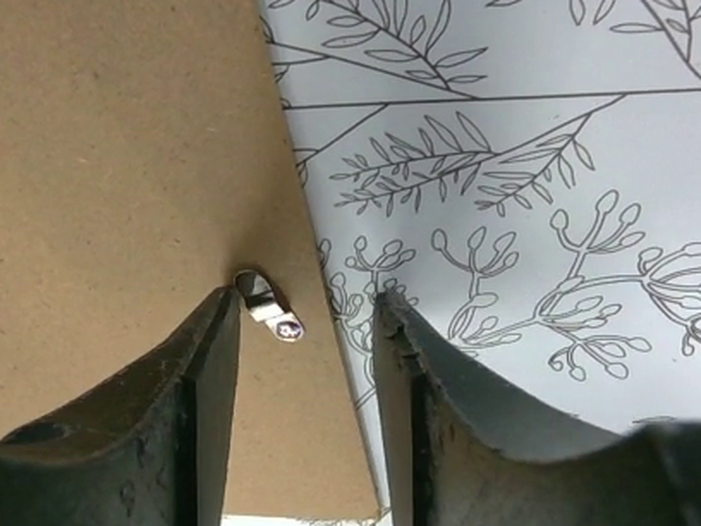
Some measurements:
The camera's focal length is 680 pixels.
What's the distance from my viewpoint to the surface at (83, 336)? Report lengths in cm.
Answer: About 17.0 centimeters
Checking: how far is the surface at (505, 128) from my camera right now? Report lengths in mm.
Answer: About 121 millimeters
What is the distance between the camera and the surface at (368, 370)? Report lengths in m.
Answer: About 0.170 meters
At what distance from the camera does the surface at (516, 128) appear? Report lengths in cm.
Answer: About 12.1 centimeters
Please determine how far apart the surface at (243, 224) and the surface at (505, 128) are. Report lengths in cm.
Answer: About 5.6 centimeters
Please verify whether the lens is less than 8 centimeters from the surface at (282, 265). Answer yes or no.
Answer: No
